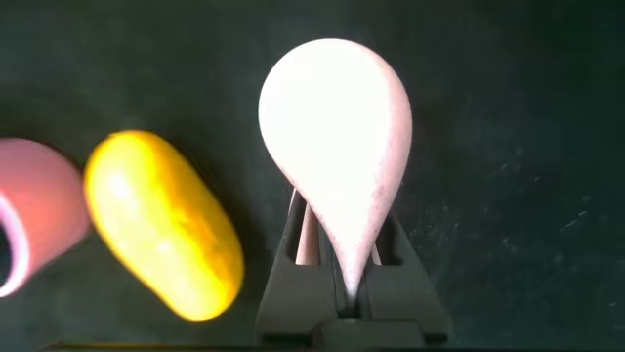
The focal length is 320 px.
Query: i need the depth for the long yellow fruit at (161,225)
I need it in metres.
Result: It's about 0.159 metres away.
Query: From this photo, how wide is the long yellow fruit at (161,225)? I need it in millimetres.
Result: 61 millimetres
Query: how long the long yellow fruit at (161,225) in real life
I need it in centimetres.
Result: That's around 11.5 centimetres.
